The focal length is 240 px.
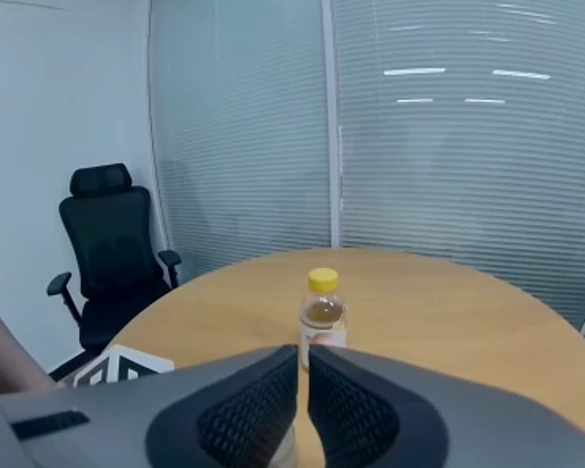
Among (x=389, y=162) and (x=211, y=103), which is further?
(x=211, y=103)

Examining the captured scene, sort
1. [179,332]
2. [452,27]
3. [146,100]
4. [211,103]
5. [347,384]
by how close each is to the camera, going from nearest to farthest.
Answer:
[347,384]
[179,332]
[452,27]
[211,103]
[146,100]

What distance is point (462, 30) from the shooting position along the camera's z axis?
524 millimetres

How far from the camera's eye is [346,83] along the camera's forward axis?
752mm

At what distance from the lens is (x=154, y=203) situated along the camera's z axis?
53.17 inches

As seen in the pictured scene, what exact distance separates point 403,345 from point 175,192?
4.329 ft

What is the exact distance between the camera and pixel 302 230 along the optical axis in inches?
39.41

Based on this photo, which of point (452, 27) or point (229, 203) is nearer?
point (452, 27)

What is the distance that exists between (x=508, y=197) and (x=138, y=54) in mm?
2002

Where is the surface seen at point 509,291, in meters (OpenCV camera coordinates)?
(0.574, 0.158, 0.494)

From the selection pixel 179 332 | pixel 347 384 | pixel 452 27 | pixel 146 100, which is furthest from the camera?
pixel 146 100

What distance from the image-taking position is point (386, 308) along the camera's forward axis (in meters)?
0.505

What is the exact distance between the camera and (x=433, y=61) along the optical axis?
23.70 inches

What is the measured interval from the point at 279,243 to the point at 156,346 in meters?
0.710

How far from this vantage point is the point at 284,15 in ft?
2.469

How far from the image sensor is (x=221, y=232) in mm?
1205

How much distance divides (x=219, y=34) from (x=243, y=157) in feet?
2.019

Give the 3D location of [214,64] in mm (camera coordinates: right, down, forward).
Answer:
(-369, -786, 946)

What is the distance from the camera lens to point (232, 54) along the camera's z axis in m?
0.896

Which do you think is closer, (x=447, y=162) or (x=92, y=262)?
(x=447, y=162)

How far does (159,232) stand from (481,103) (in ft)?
5.578

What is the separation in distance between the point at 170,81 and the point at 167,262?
959 mm

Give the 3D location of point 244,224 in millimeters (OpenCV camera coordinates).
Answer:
(-226, -44, 1124)
